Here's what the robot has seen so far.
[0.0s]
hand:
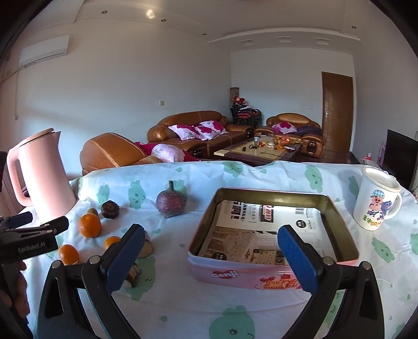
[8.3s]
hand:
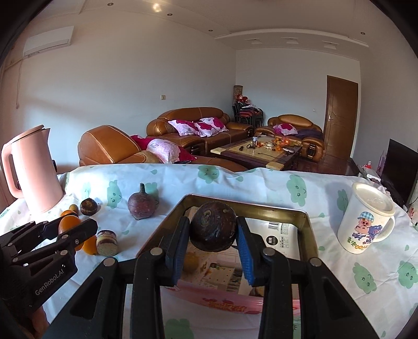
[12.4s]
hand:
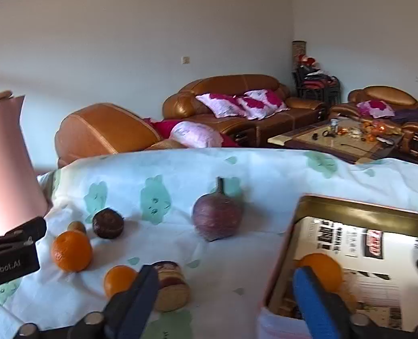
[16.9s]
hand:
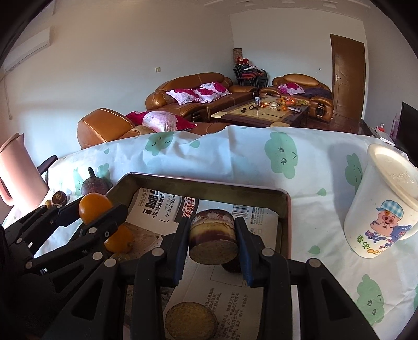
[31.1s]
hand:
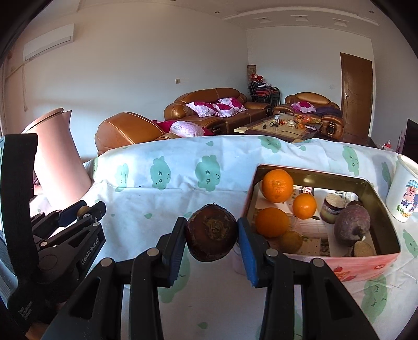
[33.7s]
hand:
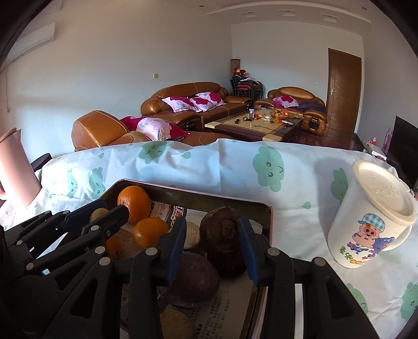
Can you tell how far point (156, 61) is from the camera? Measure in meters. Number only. 2.120
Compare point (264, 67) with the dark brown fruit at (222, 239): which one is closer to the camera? dark brown fruit at (222, 239)
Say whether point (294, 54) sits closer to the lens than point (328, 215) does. Nope
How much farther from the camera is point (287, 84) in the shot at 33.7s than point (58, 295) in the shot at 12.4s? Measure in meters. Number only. 2.978
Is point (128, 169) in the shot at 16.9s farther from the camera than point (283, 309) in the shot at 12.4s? Yep
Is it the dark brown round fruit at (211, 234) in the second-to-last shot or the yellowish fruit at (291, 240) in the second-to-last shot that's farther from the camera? yellowish fruit
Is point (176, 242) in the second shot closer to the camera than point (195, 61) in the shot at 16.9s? Yep
